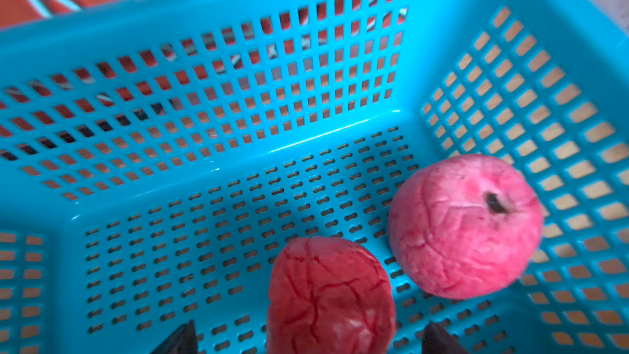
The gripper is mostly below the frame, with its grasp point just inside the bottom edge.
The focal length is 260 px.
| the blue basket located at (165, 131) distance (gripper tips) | 15 centimeters |
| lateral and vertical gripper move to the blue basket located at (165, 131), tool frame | 9 centimeters left and 5 centimeters up |
